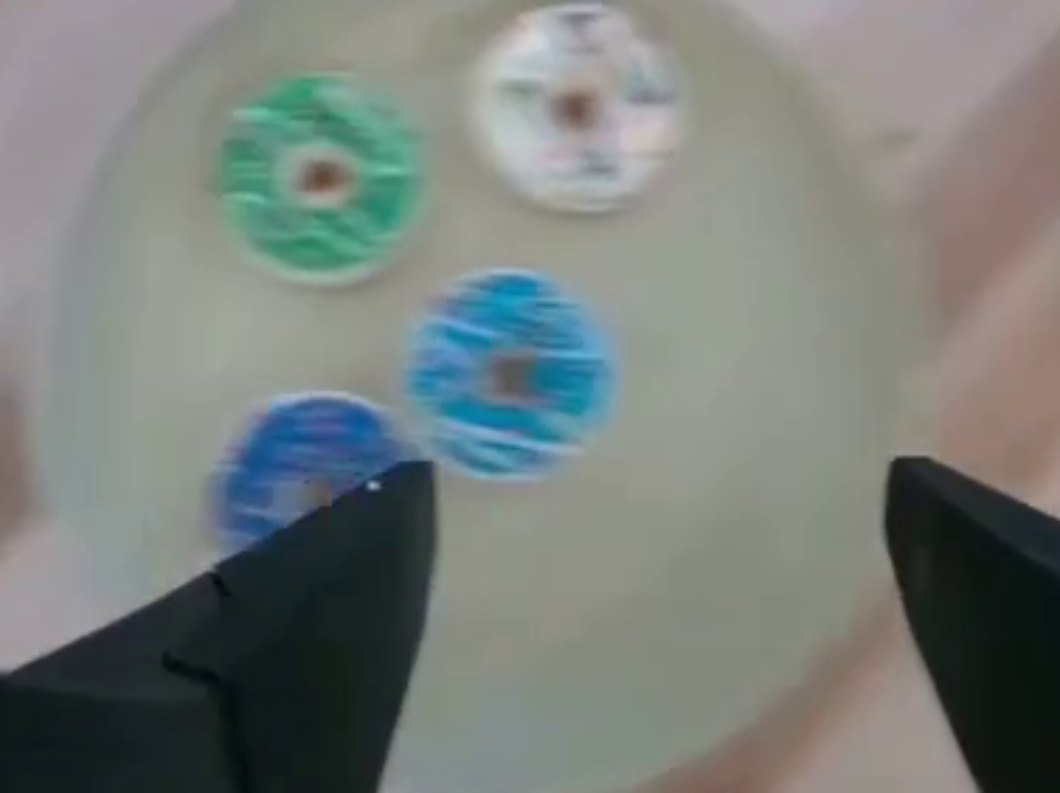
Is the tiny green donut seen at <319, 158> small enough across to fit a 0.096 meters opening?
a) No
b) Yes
b) Yes
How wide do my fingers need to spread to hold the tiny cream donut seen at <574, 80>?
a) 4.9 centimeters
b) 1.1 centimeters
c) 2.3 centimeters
a) 4.9 centimeters
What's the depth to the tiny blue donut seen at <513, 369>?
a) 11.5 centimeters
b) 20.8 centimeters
b) 20.8 centimeters
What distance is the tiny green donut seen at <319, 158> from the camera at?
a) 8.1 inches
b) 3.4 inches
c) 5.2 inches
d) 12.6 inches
a) 8.1 inches
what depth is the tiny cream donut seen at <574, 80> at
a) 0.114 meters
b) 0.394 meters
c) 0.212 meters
c) 0.212 meters
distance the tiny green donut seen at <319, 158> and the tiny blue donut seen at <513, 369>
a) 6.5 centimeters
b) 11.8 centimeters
a) 6.5 centimeters
